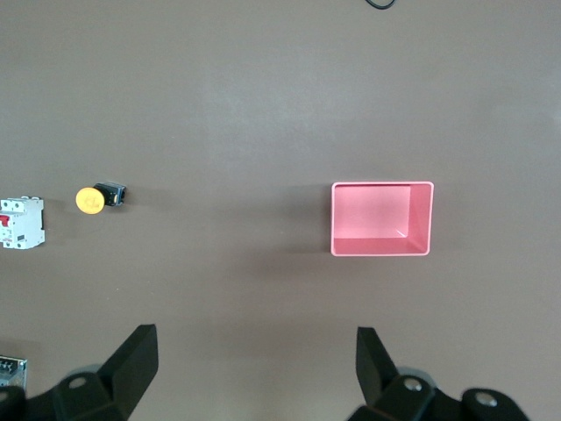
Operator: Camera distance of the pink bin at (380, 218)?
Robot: Along the camera's viewing axis, the pink bin at (380, 218) is 55.5 centimeters out.
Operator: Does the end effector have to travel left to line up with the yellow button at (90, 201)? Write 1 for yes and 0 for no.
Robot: 1
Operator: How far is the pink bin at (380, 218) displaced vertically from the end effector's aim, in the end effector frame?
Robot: The gripper's vertical error to the pink bin at (380, 218), expressed in its own frame, is 0.3 centimeters up.
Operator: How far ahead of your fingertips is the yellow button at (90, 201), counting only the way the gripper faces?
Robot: To be level with the yellow button at (90, 201), the gripper must still advance 32.7 centimeters.
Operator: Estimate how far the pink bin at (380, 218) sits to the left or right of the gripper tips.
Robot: Centering the tool tip on the pink bin at (380, 218) calls for a sideways translation of 17.5 centimeters right.
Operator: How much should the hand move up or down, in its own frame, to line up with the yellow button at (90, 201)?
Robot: The TCP, moving up or down in the gripper's frame to center on the yellow button at (90, 201), needs to go 3.8 centimeters up.
